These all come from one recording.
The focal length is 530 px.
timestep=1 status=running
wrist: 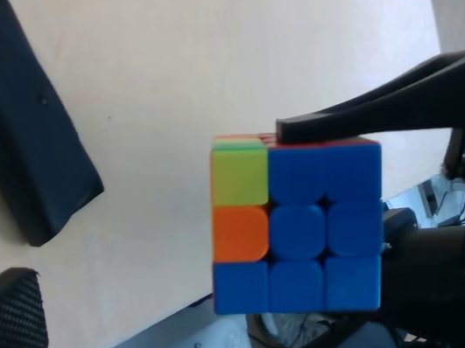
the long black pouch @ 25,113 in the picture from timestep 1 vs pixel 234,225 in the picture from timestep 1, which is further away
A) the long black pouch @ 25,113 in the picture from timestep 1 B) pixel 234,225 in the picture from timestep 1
A)
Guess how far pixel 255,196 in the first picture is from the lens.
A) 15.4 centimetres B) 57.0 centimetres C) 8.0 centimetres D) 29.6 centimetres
A)
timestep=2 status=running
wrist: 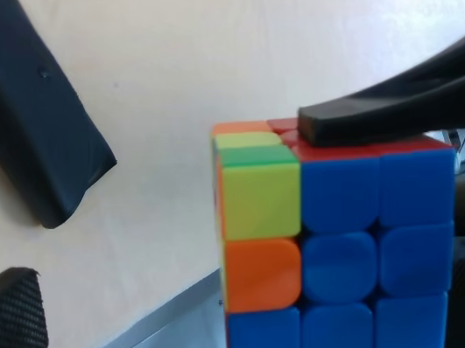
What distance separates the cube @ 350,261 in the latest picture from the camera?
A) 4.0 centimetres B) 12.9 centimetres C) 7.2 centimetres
B)
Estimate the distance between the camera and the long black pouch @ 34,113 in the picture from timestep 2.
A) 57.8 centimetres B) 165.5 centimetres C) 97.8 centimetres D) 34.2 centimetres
D)
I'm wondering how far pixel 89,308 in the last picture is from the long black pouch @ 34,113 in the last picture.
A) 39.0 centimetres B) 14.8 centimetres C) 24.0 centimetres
B)
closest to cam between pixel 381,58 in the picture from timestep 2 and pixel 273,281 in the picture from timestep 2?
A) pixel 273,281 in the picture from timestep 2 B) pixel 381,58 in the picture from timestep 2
A)
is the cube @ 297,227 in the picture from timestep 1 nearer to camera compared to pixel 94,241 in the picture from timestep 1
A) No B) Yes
B)
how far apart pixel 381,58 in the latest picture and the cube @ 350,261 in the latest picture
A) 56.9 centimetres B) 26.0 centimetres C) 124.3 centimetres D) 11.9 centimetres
A)
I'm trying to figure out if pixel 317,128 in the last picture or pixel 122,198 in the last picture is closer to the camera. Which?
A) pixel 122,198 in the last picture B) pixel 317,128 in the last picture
B)
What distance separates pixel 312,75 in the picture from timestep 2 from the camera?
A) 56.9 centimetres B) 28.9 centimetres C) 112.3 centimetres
A)
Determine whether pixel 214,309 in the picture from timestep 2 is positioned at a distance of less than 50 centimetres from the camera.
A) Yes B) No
B)
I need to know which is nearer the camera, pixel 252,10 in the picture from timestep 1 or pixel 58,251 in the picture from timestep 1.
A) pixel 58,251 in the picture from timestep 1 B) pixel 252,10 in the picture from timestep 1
A)
